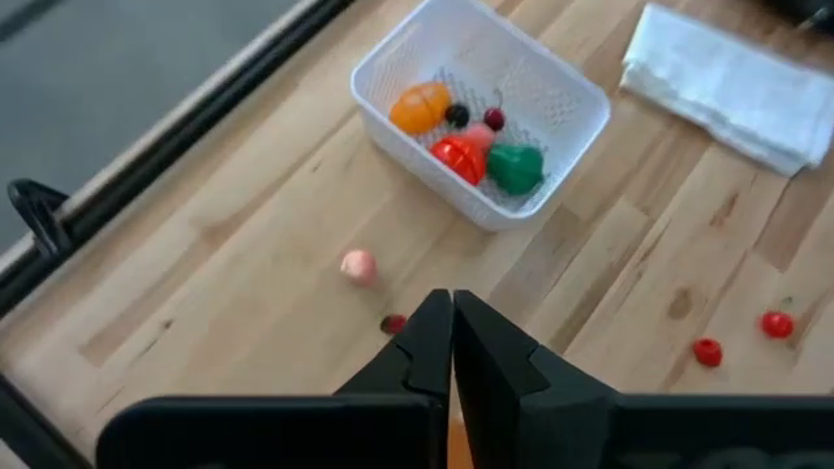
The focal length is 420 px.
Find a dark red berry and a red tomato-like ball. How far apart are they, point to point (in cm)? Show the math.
Dark red berry: pixel (493, 116), depth ≈ 42.7 cm
Red tomato-like ball: pixel (456, 150), depth ≈ 37.9 cm
Difference in the image plane ≈ 6.0 cm
Depth difference = 42.7 - 37.9 = 4.8 cm
Straight-line distance = sqrt(difference in the image plane^2 + depth difference^2) = sqrt(6.0^2 + 4.8^2) = 7.7 cm
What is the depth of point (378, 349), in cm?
38.4
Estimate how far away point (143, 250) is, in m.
0.393
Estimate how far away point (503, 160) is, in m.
0.394
